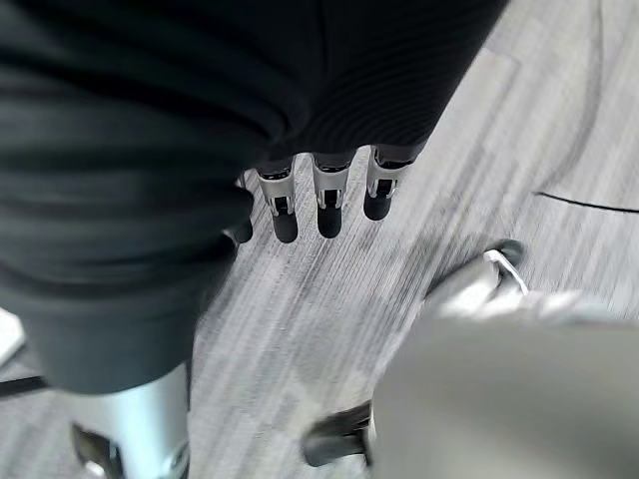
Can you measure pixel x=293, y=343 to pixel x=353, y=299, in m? about 0.135 metres
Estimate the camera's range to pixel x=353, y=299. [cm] about 56.9 centimetres
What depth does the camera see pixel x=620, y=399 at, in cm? about 14.5 centimetres
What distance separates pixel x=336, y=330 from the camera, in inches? about 22.3 inches
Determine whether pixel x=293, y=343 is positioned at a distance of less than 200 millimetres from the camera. no
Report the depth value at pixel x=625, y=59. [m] about 0.606 metres
